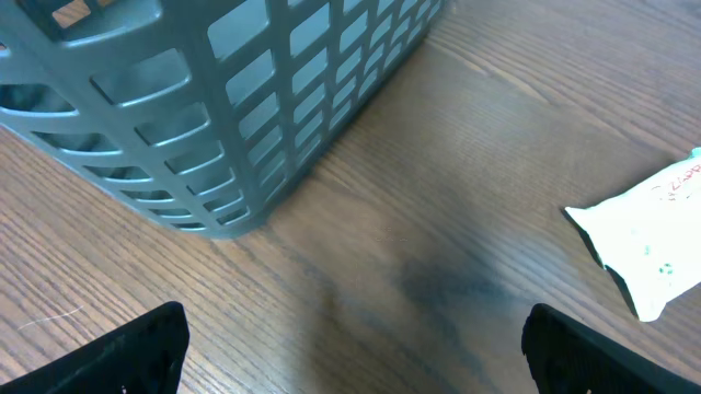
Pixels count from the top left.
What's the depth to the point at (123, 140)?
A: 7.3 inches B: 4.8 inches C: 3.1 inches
B
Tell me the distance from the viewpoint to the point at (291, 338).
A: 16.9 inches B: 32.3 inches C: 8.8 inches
C
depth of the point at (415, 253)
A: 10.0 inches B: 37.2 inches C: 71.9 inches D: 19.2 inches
A
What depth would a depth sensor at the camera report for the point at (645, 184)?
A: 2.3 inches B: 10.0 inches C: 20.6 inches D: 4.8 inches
B
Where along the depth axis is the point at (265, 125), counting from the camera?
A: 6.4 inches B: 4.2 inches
A
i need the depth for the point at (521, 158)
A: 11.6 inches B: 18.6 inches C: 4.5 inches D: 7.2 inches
A
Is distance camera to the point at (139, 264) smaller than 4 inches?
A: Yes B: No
B
